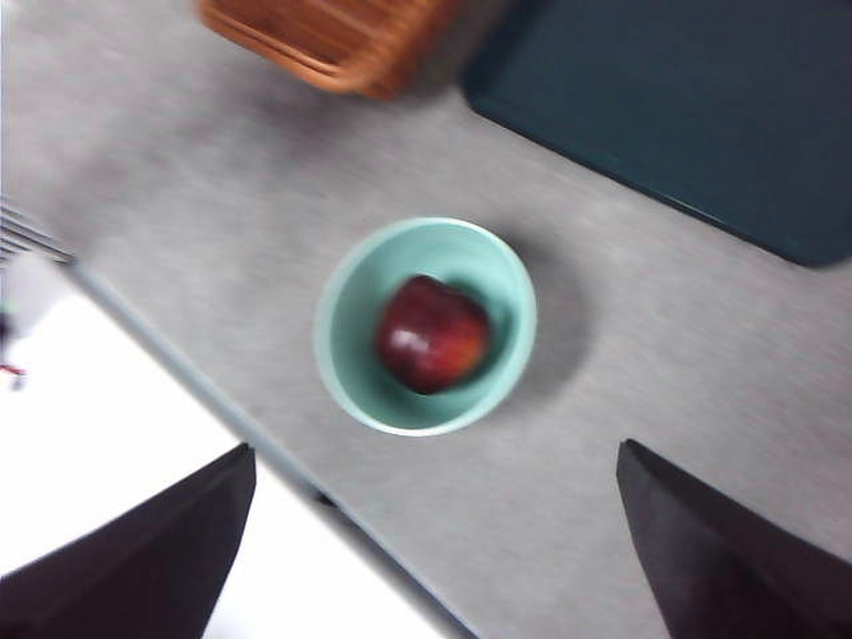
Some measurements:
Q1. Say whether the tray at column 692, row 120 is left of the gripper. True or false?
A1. False

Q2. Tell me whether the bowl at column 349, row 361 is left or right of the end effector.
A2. left

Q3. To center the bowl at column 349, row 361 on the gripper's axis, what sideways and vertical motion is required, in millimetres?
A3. 49 left and 71 down

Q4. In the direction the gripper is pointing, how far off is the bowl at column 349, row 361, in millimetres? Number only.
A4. 197

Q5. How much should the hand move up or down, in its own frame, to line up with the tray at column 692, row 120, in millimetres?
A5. 52 up

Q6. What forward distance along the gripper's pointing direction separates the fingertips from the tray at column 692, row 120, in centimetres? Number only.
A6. 26.4

